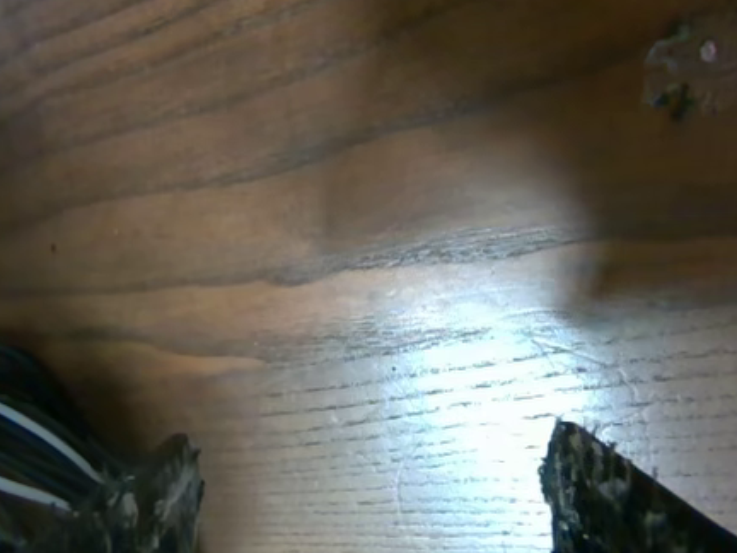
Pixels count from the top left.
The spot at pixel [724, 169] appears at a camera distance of 9.7 centimeters.
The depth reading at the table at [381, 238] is 12.1 centimeters.
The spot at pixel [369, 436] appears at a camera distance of 14.2 centimeters.
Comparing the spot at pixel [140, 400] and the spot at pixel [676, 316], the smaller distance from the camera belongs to the spot at pixel [676, 316].
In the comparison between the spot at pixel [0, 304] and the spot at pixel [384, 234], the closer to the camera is the spot at pixel [384, 234].
